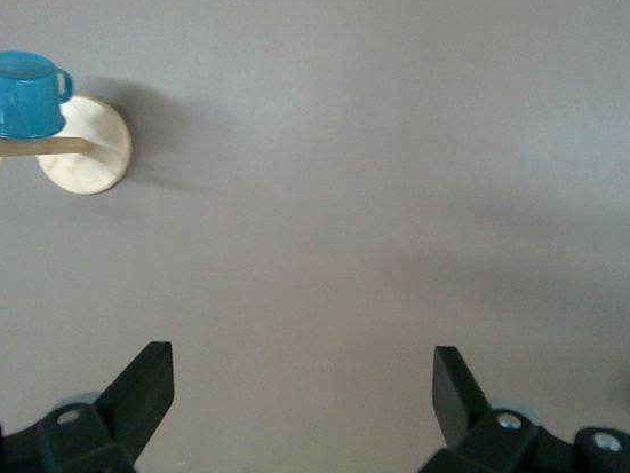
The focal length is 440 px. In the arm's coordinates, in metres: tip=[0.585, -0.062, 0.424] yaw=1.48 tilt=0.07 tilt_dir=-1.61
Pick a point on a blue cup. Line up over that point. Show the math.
Blue cup: pixel (22, 95)
Where the gripper would land: (345, 219)
Error right in the image ≈ -0.316 m
Error up in the image ≈ 0.150 m
Image right, in the arm's axes = (cos(yaw), sin(yaw)) = (cos(1.48), sin(1.48)) = (0.091, 0.996)
Image up, in the arm's axes = (-sin(yaw), cos(yaw)) = (-0.996, 0.091)
Move = error right * image right + error up * image up = -0.316 * (0.091, 0.996) + 0.150 * (-0.996, 0.091) = (-0.178, -0.301) m
Goal = tip + move = (0.585, -0.062) + (-0.178, -0.301) = (0.407, -0.363) m
Distance to move = sqrt((-0.178)^2 + (-0.301)^2) = 0.350 m
Lined up before moving (within 0.02 m)? 0.350 >= 0.02, so no
